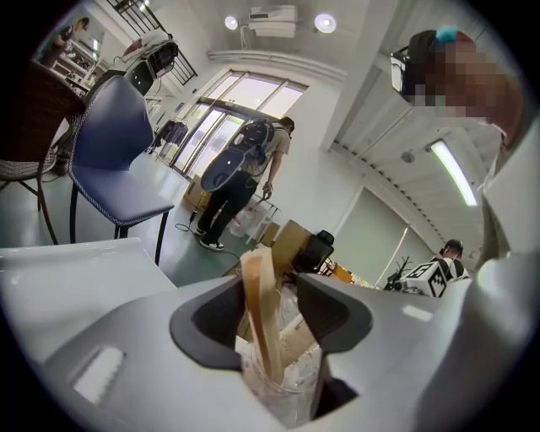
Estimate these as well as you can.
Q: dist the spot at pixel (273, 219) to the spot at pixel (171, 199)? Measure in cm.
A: 182.0 centimetres
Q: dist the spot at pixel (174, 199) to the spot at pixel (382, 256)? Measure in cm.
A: 433.8 centimetres
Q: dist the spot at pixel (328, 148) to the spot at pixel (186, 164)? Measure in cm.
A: 365.1 centimetres
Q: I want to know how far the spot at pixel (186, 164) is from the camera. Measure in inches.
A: 121.7 inches
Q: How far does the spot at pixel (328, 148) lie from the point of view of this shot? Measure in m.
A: 2.298 metres
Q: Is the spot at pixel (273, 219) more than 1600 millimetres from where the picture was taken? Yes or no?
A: Yes
